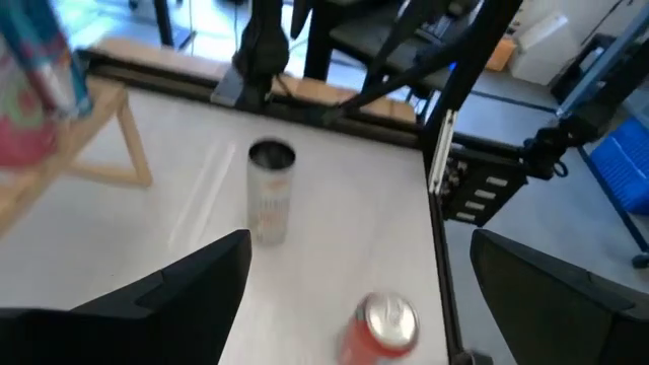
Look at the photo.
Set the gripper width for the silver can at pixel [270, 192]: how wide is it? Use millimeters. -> 52 millimeters.
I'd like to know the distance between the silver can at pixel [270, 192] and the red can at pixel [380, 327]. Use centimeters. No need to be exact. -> 19 centimeters.
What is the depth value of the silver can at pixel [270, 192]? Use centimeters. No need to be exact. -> 39 centimeters.
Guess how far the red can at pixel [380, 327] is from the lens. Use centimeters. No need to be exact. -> 30 centimeters.
